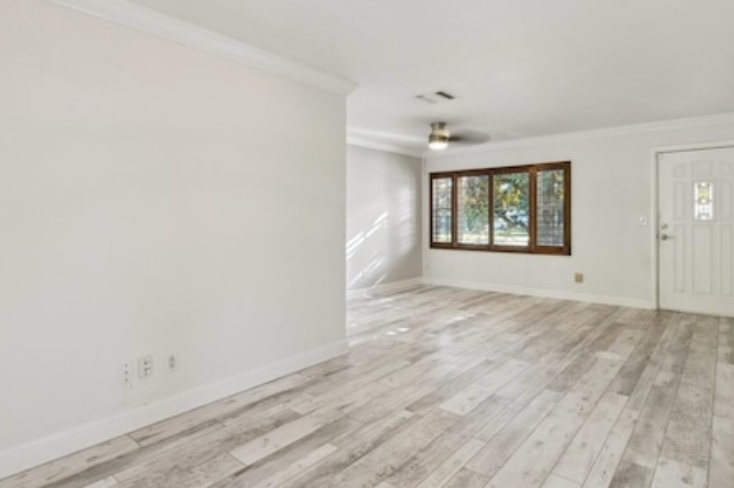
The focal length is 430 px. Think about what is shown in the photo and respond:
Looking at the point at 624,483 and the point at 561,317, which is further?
the point at 561,317

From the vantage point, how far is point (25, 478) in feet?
6.60

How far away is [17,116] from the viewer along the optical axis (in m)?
2.00

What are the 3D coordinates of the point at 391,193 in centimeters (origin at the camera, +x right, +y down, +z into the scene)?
(40, -85, 706)

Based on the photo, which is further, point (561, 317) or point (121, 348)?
point (561, 317)

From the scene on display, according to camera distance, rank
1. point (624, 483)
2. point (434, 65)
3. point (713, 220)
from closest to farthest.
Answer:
point (624, 483) < point (434, 65) < point (713, 220)

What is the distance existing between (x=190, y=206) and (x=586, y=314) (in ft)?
15.6

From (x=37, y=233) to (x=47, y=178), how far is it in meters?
0.28

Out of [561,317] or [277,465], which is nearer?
[277,465]

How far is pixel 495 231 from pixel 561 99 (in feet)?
9.57

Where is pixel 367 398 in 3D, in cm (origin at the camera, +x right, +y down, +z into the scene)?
(-1, 102, 289)

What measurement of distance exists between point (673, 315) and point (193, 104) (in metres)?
5.64

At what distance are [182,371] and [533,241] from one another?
17.7ft

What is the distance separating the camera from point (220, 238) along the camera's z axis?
288cm

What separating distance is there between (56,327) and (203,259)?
87 cm

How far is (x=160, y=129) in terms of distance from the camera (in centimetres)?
253

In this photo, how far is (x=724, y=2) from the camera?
2.40 meters

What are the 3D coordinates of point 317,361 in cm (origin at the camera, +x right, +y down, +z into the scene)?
(-42, 96, 356)

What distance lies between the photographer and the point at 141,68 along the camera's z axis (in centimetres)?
243

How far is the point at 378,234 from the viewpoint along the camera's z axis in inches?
269

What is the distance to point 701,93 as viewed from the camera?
13.5 ft

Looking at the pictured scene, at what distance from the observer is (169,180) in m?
2.58

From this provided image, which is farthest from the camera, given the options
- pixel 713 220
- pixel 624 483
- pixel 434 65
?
pixel 713 220
